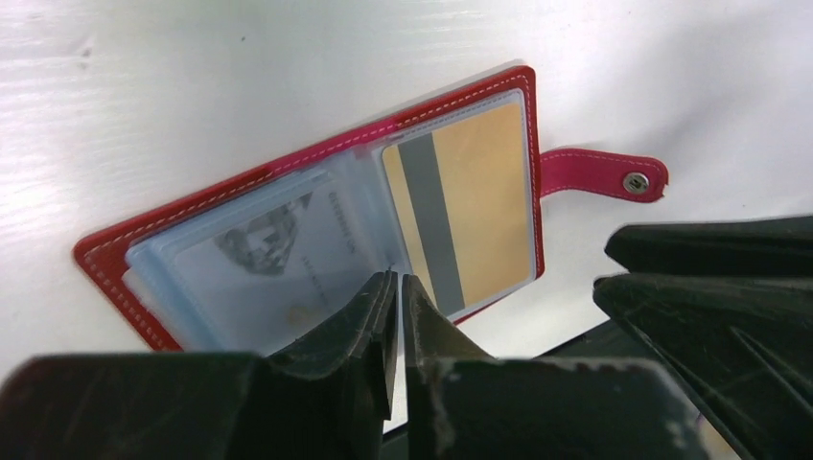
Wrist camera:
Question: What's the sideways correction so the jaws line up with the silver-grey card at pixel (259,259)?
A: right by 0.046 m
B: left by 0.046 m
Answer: B: left by 0.046 m

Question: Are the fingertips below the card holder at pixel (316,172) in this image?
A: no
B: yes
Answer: B: yes

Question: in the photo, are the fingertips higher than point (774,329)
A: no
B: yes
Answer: B: yes

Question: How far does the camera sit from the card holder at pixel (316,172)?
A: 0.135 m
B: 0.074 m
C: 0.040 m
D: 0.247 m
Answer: A: 0.135 m

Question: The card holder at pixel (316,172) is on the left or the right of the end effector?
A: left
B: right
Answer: A: left

